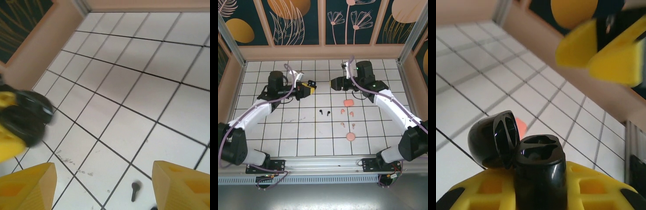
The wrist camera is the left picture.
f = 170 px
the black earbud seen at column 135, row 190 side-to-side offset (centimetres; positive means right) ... 6.2
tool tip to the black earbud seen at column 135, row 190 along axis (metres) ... 0.146
